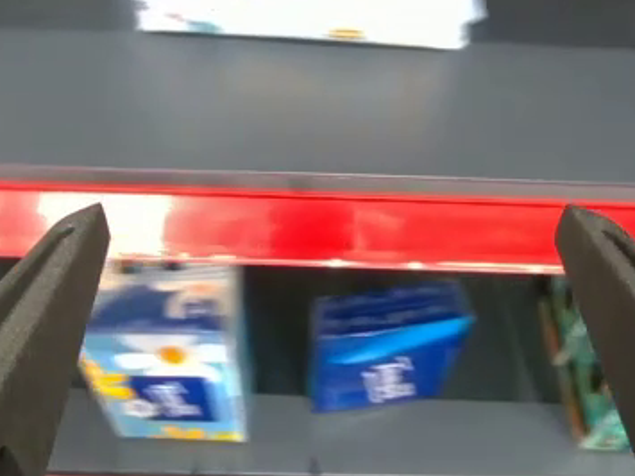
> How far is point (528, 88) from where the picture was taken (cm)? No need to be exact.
The depth is 36cm.
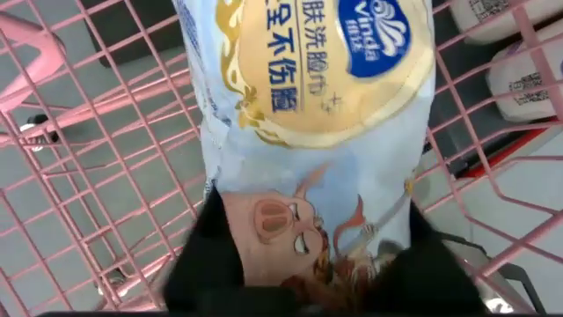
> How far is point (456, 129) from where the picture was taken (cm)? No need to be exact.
The depth is 29cm.
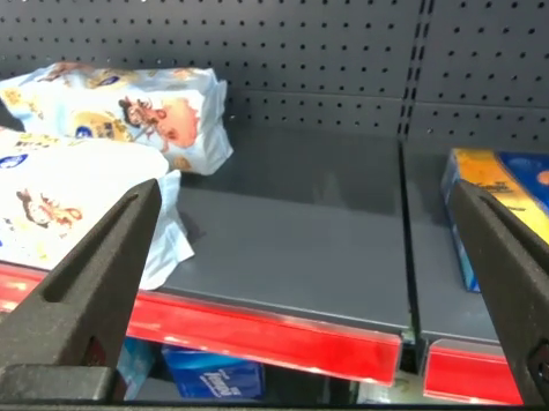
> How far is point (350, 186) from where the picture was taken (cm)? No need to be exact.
The depth is 43cm.
